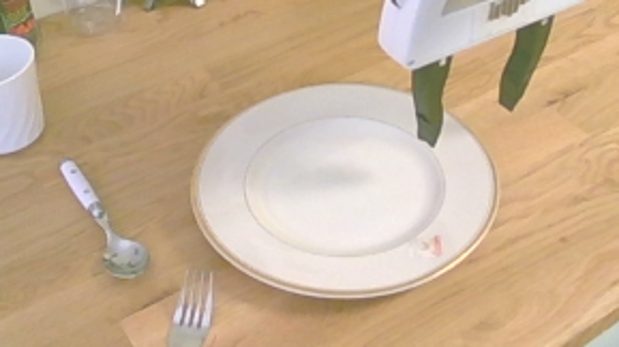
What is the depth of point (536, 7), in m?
0.643
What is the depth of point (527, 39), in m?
0.679
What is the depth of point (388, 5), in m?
0.586
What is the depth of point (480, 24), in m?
0.616
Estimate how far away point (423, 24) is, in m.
0.579
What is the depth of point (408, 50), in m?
0.586
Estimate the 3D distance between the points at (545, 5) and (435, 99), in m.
0.111
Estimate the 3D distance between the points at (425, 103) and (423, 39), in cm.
9.0
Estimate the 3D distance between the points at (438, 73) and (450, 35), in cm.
4.0
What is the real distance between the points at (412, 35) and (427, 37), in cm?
1.5
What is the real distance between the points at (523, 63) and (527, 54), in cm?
1.0
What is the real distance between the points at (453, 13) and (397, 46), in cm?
4.6
